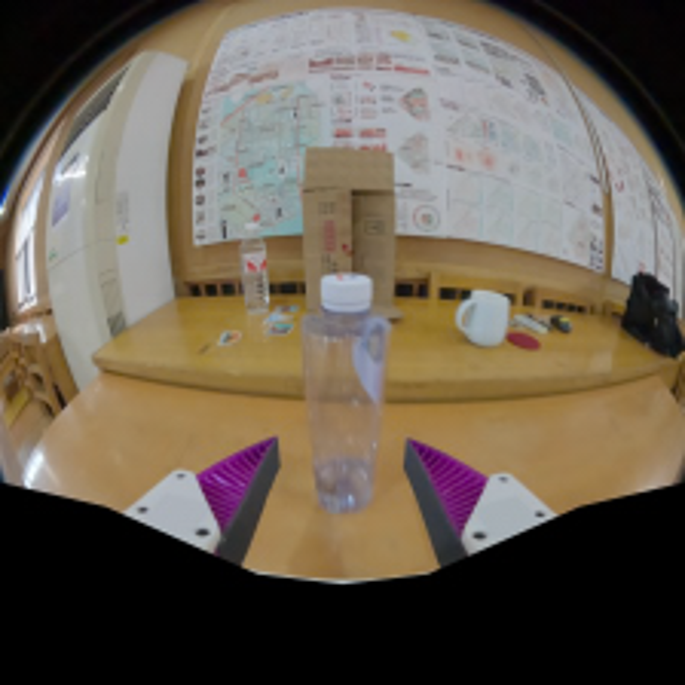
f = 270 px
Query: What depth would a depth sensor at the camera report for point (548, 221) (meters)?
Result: 0.660
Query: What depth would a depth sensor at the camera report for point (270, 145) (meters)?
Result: 0.657
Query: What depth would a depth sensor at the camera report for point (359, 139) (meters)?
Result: 0.636
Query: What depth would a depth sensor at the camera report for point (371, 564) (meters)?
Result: 0.183
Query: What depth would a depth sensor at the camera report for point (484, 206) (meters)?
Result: 0.684
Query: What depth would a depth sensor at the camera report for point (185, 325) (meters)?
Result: 0.591
